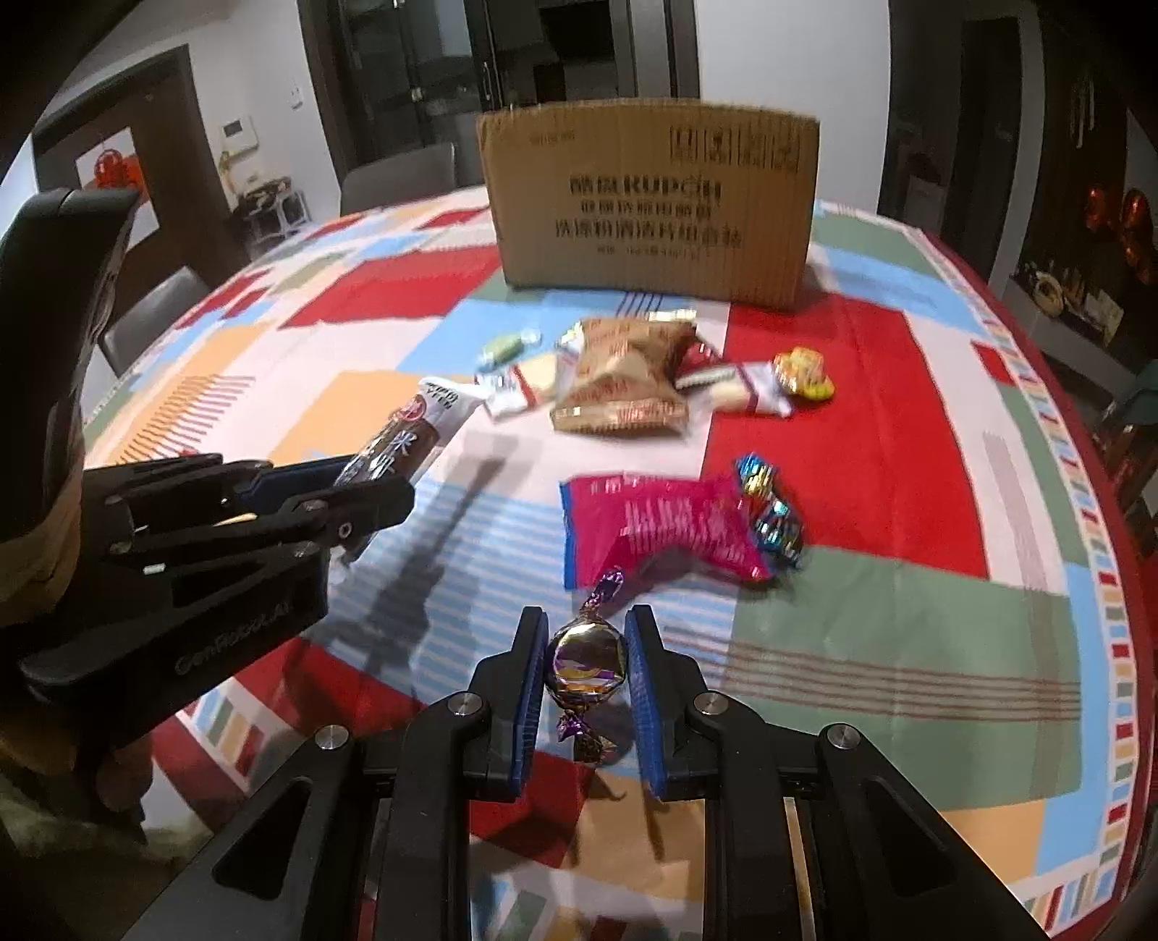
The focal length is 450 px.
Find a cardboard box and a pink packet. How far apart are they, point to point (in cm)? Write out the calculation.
Cardboard box: pixel (669, 194), depth ≈ 24.2 cm
Pink packet: pixel (616, 517), depth ≈ 16.0 cm
Gap across the image ≈ 21.3 cm
Depth gap = 24.2 − 16.0 = 8.2 cm
Total distance = √(gap across the image² + depth gap²) = √(21.3² + 8.2²) = 22.8 cm
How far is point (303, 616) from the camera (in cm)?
8.7
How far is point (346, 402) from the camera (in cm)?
27.1
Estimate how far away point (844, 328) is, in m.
0.276
